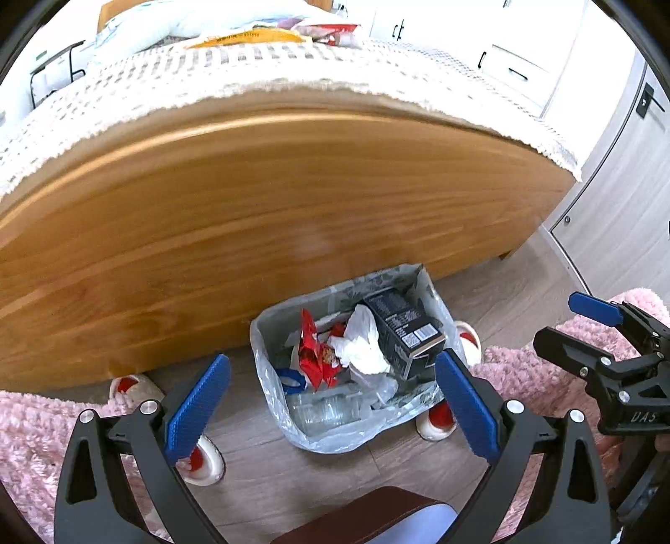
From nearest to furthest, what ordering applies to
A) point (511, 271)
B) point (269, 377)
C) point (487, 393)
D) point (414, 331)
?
point (487, 393) → point (269, 377) → point (414, 331) → point (511, 271)

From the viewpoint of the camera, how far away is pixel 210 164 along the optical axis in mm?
138

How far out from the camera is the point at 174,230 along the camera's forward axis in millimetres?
163

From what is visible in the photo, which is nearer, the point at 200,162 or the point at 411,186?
the point at 200,162

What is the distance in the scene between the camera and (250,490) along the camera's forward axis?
0.317m

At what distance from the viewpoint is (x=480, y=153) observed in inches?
8.83

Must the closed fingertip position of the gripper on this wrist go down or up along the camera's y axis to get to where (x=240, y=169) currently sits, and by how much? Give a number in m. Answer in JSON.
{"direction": "up", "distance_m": 0.109}

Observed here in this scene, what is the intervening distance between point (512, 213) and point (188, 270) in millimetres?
544

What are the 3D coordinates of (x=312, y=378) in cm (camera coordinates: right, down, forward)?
(-2.3, 11.7, 29.4)

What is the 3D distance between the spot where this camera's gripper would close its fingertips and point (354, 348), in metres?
0.208

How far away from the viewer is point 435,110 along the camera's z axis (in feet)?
0.565

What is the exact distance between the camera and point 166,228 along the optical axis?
0.517 feet

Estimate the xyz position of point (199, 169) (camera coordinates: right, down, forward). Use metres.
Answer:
(-0.083, -0.071, 0.137)

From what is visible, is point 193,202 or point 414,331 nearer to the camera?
point 193,202

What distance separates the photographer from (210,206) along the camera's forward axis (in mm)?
163

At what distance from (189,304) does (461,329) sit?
52.6 cm

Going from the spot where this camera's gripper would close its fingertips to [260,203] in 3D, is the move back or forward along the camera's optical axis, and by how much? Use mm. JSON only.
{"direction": "forward", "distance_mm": 51}

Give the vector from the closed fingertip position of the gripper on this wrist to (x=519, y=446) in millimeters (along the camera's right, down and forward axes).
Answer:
(51, 9, -86)

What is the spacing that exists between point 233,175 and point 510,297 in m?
0.791

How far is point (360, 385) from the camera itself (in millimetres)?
326

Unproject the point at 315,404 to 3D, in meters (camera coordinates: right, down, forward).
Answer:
(-0.022, 0.169, 0.328)

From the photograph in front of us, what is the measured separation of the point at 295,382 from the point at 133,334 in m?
0.229

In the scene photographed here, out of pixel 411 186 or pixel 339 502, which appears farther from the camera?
pixel 339 502

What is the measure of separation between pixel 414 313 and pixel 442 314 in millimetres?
42

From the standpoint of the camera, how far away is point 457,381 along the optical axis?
0.281ft

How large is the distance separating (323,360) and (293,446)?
0.183 metres

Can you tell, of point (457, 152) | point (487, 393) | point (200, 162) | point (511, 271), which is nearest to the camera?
point (487, 393)
